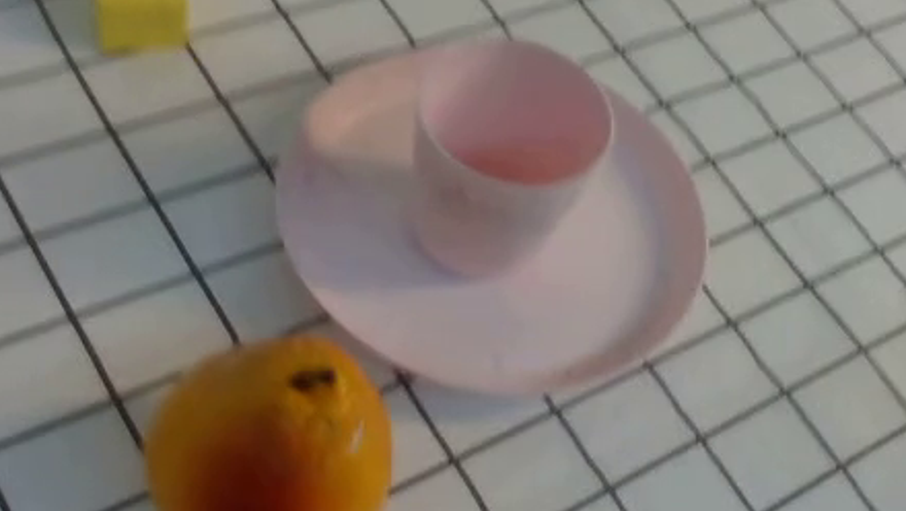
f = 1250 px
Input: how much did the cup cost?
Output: Can't tell from the photo.
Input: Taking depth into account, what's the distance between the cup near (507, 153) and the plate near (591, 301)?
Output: 3 inches
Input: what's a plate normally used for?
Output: It's normally used for serving or holding food.
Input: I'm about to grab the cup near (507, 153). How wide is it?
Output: 3 inches
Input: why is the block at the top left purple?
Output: It isn't purple, the block at the top left is yellow.
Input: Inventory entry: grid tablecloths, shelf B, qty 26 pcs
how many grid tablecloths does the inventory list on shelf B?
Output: 26 pcs
